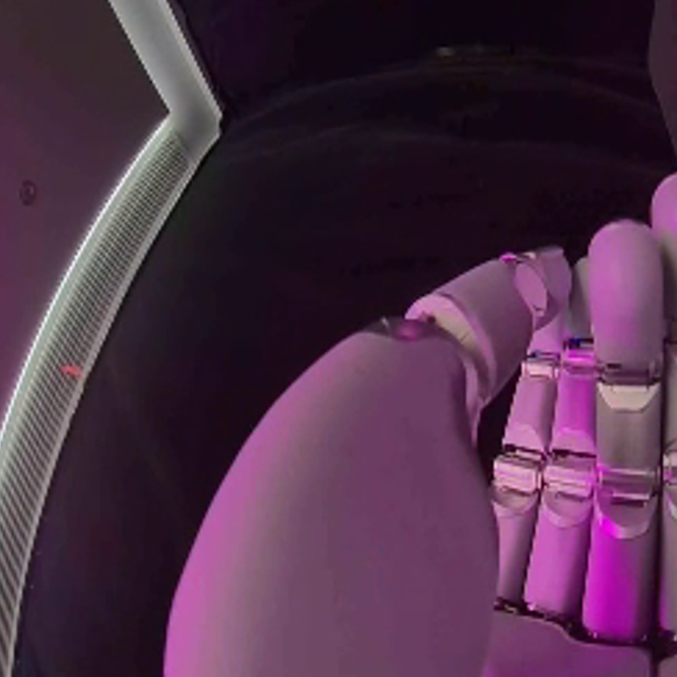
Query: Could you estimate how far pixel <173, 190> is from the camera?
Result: 1.496 metres.
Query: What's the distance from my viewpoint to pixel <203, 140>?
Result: 1.580 metres.
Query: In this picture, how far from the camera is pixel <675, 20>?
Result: 0.327 metres.
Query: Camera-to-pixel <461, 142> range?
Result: 0.820 metres.
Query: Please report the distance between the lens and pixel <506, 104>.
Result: 0.821 metres.
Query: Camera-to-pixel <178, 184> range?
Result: 1.508 metres.
